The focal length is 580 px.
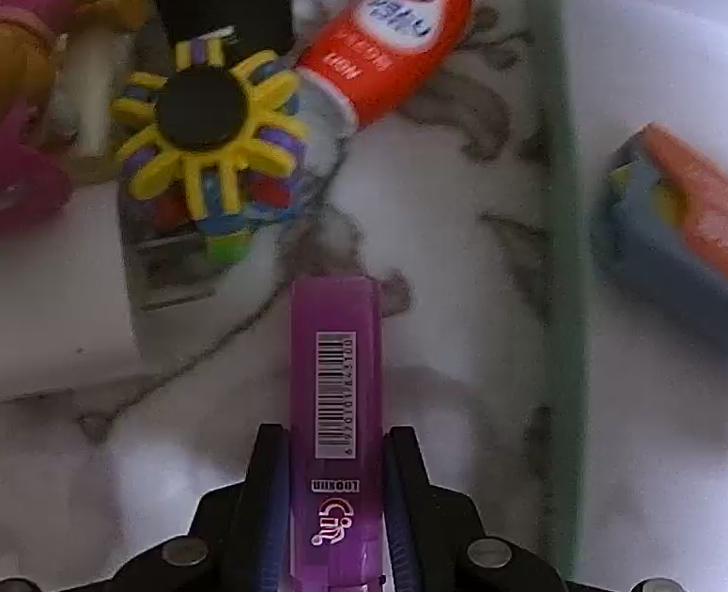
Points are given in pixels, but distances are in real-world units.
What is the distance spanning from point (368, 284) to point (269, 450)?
41 mm

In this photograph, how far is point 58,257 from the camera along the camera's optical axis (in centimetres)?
10.3

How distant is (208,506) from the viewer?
3.83 inches

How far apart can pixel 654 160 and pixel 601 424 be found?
6.6 centimetres

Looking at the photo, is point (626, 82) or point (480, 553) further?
point (626, 82)

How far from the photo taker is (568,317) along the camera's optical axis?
121 millimetres

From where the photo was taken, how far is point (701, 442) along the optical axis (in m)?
0.137

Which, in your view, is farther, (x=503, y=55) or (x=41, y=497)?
(x=503, y=55)

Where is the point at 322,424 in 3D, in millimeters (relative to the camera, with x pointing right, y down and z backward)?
(-9, 27, -120)

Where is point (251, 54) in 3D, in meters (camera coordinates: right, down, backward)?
(-0.027, -0.059, -0.131)

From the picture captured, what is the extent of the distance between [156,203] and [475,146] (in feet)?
0.271

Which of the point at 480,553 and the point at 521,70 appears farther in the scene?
the point at 521,70

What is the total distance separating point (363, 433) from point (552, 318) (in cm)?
5.5

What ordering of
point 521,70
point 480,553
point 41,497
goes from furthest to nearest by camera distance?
point 521,70 → point 41,497 → point 480,553

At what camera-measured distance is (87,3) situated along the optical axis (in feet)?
0.327

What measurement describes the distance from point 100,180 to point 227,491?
0.217 feet

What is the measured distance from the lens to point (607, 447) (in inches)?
5.26

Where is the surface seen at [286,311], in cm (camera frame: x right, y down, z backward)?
(-1.8, 0.4, -13.3)

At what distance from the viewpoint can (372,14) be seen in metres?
0.127

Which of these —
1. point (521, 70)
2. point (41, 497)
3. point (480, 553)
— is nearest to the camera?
point (480, 553)

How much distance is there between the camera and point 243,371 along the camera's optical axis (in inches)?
5.11

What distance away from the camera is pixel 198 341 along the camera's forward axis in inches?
5.11

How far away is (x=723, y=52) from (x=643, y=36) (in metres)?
0.036
